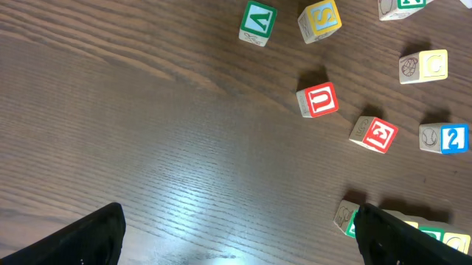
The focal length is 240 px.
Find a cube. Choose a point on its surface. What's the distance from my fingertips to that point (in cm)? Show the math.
Where the fingertips would meet: at (235, 217), depth ≈ 9.5 cm
Cube: at (318, 18), depth ≈ 23.4 cm
Ahead = object depth − fingertip depth = 23.4 − 9.5 = 13.9 cm
Right of the fingertips ≈ 8.1 cm
Down from the fingertips ≈ -14.6 cm
Total distance = √(ahead² + right² + down²) = √(13.9² + 8.1² + (-14.6)²) = 21.7 cm
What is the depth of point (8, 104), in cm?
26.0
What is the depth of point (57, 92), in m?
0.26
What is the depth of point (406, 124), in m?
0.28
